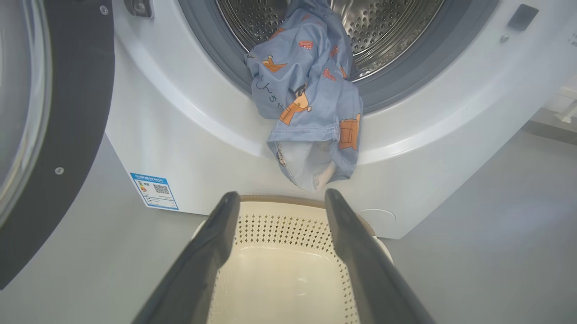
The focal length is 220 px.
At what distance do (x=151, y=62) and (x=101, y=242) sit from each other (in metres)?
0.392

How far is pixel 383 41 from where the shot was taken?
527 millimetres

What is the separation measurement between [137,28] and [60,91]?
0.113 meters

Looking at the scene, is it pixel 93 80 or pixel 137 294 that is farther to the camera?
pixel 137 294

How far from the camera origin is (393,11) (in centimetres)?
49.6

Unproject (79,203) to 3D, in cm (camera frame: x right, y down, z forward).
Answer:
(-46.0, 10.6, 46.2)

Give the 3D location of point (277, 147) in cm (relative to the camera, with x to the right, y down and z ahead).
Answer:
(-1.2, -1.0, 27.8)

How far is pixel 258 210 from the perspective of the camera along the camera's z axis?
1.326 ft

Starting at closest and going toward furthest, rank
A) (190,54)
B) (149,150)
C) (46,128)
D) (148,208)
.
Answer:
(46,128), (190,54), (149,150), (148,208)

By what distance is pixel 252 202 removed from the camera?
0.391 meters

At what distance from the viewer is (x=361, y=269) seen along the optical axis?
2.60 inches

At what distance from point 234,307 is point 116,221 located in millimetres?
313

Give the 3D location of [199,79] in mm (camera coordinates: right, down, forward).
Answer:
(-113, -98, 279)

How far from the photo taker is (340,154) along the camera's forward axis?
301 mm

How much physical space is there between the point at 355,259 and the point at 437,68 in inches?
10.76

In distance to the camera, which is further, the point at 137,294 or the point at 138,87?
the point at 137,294

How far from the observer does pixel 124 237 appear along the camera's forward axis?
0.440 meters

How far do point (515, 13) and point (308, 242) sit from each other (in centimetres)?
46.3

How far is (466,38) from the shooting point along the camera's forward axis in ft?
0.740

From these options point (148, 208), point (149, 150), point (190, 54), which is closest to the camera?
point (190, 54)

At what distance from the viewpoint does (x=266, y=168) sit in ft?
1.172

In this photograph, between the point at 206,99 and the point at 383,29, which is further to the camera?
the point at 383,29

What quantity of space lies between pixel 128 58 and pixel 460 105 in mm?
412
